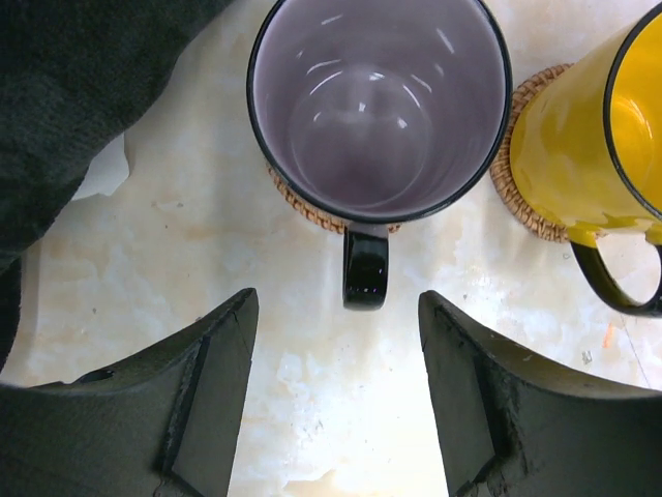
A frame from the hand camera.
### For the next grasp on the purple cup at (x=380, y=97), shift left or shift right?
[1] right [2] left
[1] right

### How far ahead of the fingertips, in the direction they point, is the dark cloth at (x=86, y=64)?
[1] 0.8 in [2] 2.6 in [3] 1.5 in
[3] 1.5 in

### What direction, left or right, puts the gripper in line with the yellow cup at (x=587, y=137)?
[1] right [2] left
[1] right

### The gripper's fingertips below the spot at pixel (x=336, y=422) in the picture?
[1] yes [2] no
[2] no

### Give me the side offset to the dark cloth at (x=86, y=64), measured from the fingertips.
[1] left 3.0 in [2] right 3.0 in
[1] left 3.0 in

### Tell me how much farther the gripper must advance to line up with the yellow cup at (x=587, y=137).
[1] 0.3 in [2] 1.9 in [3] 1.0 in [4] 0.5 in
[2] 1.9 in

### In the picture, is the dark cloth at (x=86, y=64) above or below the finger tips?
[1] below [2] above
[2] above

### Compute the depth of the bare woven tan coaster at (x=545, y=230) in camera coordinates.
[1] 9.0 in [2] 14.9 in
[1] 9.0 in

